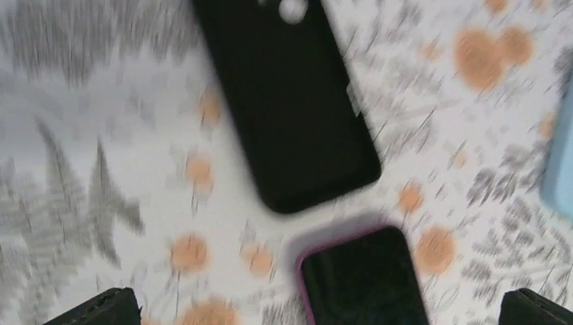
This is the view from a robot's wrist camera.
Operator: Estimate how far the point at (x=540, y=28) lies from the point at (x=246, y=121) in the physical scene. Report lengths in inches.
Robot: About 10.0 in
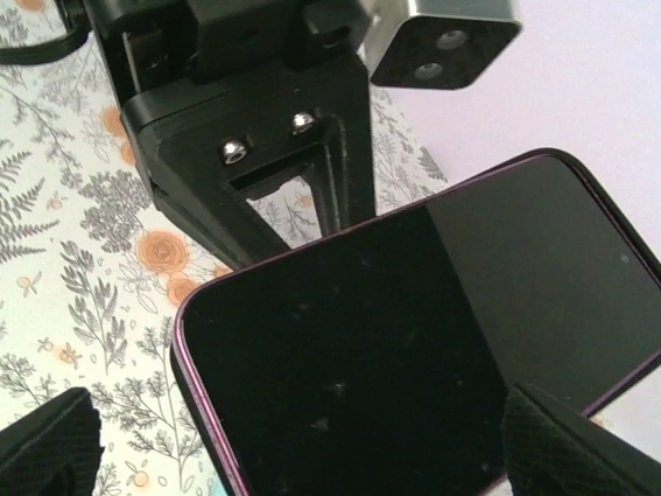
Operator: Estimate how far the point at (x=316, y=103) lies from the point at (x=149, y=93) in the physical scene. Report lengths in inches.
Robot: About 1.7 in
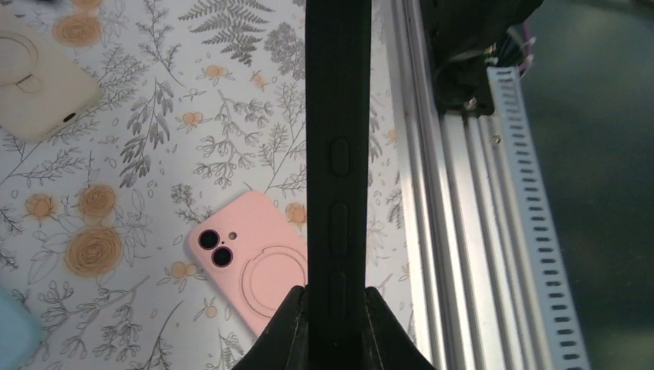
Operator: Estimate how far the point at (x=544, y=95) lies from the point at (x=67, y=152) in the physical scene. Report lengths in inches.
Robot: About 20.5 in
